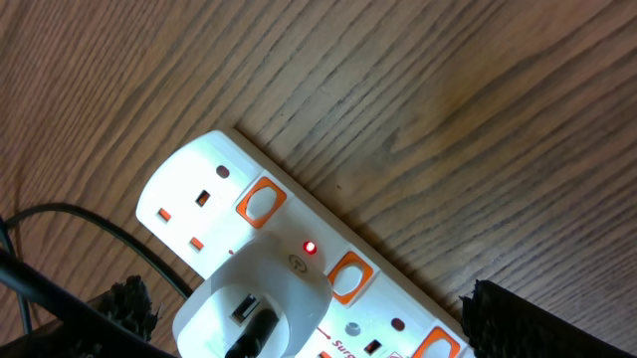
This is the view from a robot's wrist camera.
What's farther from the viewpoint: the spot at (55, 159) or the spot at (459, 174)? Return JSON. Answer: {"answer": "spot at (55, 159)"}
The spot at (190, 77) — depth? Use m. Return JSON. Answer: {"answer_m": 0.173}
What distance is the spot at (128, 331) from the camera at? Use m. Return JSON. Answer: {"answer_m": 0.077}
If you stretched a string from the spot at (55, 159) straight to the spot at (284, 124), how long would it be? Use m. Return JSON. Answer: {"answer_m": 0.158}
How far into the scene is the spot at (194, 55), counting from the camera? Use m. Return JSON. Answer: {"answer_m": 0.170}
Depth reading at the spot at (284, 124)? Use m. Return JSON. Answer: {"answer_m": 0.168}
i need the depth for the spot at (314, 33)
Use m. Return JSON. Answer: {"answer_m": 0.155}
